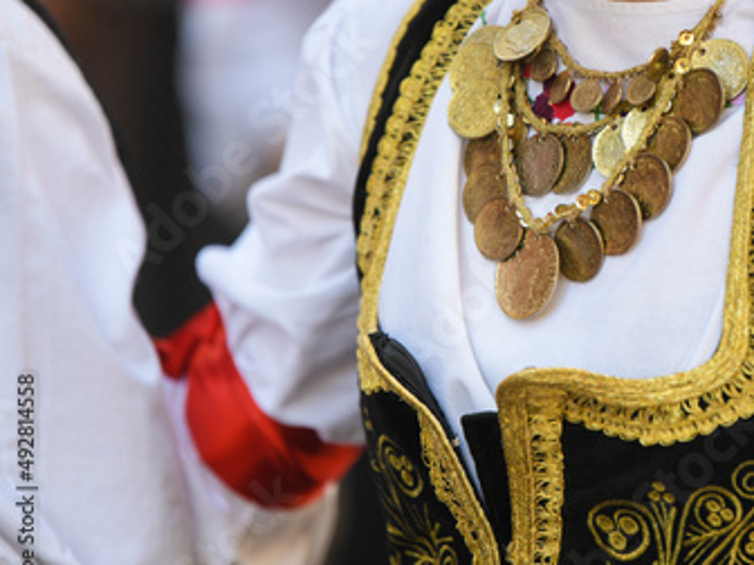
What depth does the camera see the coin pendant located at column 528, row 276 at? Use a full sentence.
The camera's distance to the coin pendant located at column 528, row 276 comes out to 102.5 cm.
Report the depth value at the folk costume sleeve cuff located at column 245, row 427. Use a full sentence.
In this image, the depth of the folk costume sleeve cuff located at column 245, row 427 is roughly 120.6 cm.
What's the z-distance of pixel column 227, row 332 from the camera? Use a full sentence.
The camera is separated from pixel column 227, row 332 by 122.3 cm.
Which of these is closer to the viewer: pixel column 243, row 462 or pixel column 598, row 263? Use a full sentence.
Of pixel column 243, row 462 and pixel column 598, row 263, the camera is closer to pixel column 598, row 263.
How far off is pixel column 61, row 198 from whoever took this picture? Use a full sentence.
The depth of pixel column 61, row 198 is 115.4 cm.
